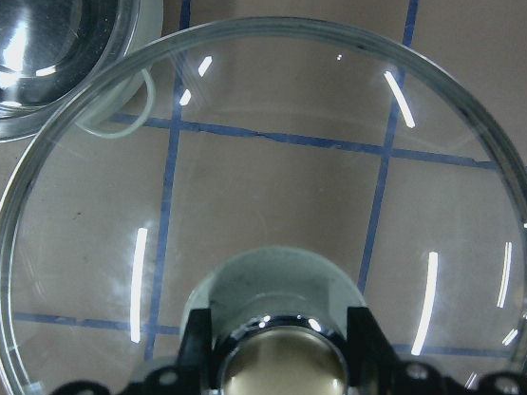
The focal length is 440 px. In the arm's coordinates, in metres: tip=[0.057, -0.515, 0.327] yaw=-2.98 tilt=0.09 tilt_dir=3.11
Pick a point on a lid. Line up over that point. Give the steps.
Lid: at (304, 134)
Where the gripper would land: (278, 333)
Gap right in the image ≈ 0.079 m
Gap up in the image ≈ 0.060 m
Image right, in the arm's axes = (cos(yaw), sin(yaw)) = (cos(-2.98), sin(-2.98)) = (-0.987, -0.161)
Image up, in the arm's axes = (-sin(yaw), cos(yaw)) = (0.161, -0.987)
Move = gap right · image right + gap up · image up = 0.079 · (-0.987, -0.161) + 0.060 · (0.161, -0.987) = (-0.068, -0.072) m
New position = tip + move = (0.057, -0.515) + (-0.068, -0.072) = (-0.011, -0.587) m
Length of the move = √((-0.068)² + (-0.072)²) = 0.099 m
Lined up to begin with (within 0.02 m)? 0.099 ≥ 0.02, so no
